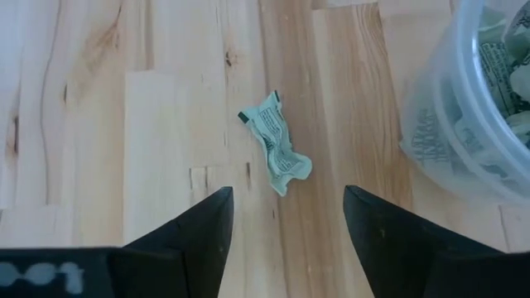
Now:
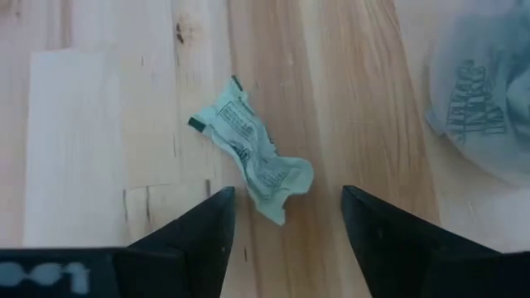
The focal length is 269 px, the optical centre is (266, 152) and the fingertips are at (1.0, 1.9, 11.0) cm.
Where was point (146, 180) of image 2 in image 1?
[205, 162]
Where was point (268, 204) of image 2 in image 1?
[277, 182]
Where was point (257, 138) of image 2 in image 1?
[281, 137]
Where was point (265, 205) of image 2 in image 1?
[275, 182]
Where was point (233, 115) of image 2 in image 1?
[268, 117]
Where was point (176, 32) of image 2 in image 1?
[226, 58]
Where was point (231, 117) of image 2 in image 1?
[267, 118]
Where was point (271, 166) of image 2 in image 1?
[285, 157]
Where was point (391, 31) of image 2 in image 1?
[381, 57]
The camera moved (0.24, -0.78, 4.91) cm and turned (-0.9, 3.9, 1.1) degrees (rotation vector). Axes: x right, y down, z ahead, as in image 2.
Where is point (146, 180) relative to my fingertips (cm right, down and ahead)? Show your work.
Same point in image 1: (205, 162)
Lens distortion: small
With the camera's turn undone = (205, 162) rotated by (0.9, -3.9, -1.1) degrees = (186, 159)
Disparity in x = 186 - 146 = 40 px
Pixels from centre = 186 - 266 = -80 px
Depth = (focal length * move right - pixels from centre * move ahead) / disparity = (269 * 0.24 - (-80) * 4.91) / 40 = (64.56 - (-392.8)) / 40 = 457.36 / 40 = 11.4 cm
Right of the camera = (x - centre x) * depth / focal length = (146 - 266) * 11.4 / 269 = -5.1 cm
Down from the camera = (y - centre y) * depth / focal length = (180 - 152) * 11.4 / 269 = 1.2 cm
Offset = (right, down, depth) - fingertips = (-5.1, 1.2, 11.4) - (1.0, 1.9, 11.0) = (-6.1, -0.7, 0.4) cm
Between the fingers? no
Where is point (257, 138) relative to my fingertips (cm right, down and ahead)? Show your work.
Same point in image 1: (281, 137)
Lens distortion: small
With the camera's turn undone = (281, 137) rotated by (0.9, -3.9, -1.1) degrees = (262, 133)
Disparity in x = 262 - 257 = 5 px, too small to triangulate
Estimated depth: about 11.1 cm
Right of the camera = (x - centre x) * depth / focal length = (257 - 266) * 11.1 / 269 = -0.4 cm
Down from the camera = (y - centre y) * depth / focal length = (138 - 152) * 11.1 / 269 = -0.6 cm
Offset = (right, down, depth) - fingertips = (-0.4, -0.6, 11.1) - (1.0, 1.9, 11.0) = (-1.4, -2.5, 0.1) cm
Between the fingers? no
